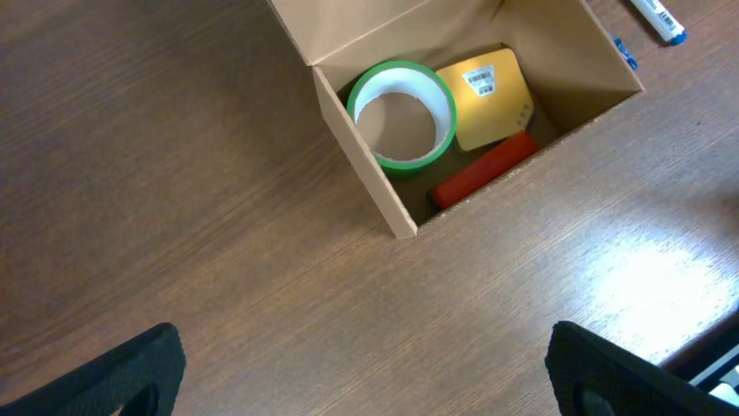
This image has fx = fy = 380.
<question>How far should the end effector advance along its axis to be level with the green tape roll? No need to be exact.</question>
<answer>approximately 0.26 meters</answer>
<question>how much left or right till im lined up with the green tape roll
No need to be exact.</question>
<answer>right 0.03 meters</answer>
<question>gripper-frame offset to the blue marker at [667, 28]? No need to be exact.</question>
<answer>right 0.29 meters; up 0.07 meters; forward 0.33 meters</answer>
